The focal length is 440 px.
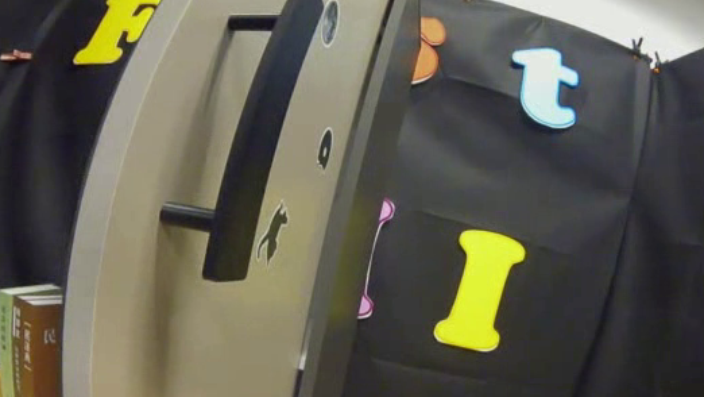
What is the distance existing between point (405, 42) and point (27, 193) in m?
1.095

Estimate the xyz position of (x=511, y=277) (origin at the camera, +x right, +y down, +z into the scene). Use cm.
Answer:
(37.5, 20.2, 94.5)

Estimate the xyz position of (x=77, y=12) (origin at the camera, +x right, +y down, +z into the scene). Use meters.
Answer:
(-0.898, -0.745, 1.099)

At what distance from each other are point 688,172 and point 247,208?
1.050 meters

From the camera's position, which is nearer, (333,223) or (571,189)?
(333,223)

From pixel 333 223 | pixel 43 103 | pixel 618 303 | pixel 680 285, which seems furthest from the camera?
pixel 43 103

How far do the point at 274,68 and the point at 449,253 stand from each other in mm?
850

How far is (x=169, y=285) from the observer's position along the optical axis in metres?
0.174

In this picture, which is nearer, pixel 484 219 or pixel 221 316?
pixel 221 316

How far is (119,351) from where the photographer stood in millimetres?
139

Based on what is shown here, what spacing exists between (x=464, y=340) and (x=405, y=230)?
1.071ft

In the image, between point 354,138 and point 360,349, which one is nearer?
point 354,138

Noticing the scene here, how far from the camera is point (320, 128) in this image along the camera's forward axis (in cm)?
36.5

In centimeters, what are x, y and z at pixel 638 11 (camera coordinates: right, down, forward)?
(91.1, -76.8, 109.1)

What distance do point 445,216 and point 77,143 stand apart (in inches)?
39.07

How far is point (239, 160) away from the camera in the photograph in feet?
0.511

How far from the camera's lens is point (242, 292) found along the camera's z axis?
25.8 cm

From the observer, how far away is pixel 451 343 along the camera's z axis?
3.041 feet

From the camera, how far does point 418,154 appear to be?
983 millimetres

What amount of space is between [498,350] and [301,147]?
2.756 ft

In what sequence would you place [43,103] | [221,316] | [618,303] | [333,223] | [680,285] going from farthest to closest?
[43,103], [618,303], [680,285], [333,223], [221,316]

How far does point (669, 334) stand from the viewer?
700 millimetres

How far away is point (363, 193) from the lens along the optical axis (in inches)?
20.99
